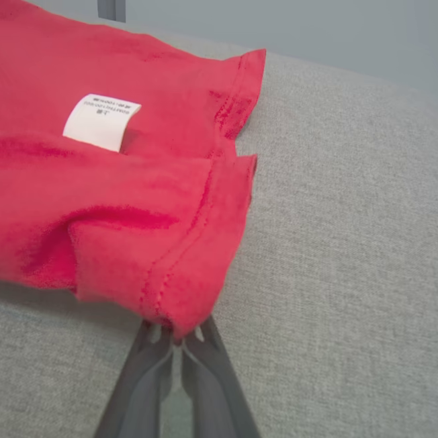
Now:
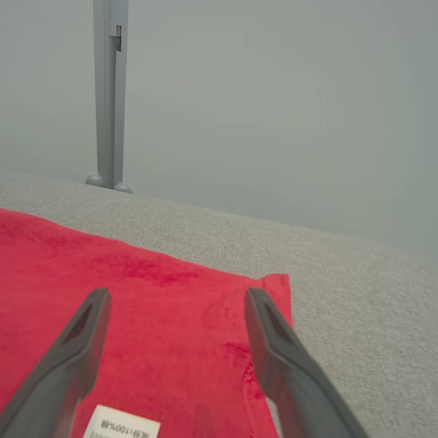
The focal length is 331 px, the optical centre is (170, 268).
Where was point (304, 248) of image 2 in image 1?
[311, 75]
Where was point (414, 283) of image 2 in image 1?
[425, 115]
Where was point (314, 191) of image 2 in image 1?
[342, 41]
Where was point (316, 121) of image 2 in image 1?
out of view
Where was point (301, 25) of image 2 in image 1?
out of view
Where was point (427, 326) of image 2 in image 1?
[426, 149]
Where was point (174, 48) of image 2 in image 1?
out of view
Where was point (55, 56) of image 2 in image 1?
out of view
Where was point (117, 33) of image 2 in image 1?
out of view
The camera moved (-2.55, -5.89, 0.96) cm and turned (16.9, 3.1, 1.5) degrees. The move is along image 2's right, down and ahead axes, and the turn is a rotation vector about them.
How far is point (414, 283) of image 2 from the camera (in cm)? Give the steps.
Match in image 1: (425, 115)
Lens distortion: too large to triangulate
Depth by eye ≈ 28.4 cm
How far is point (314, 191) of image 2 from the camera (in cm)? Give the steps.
Match in image 1: (342, 41)
Lens distortion: too large to triangulate
Depth by eye ≈ 58.3 cm
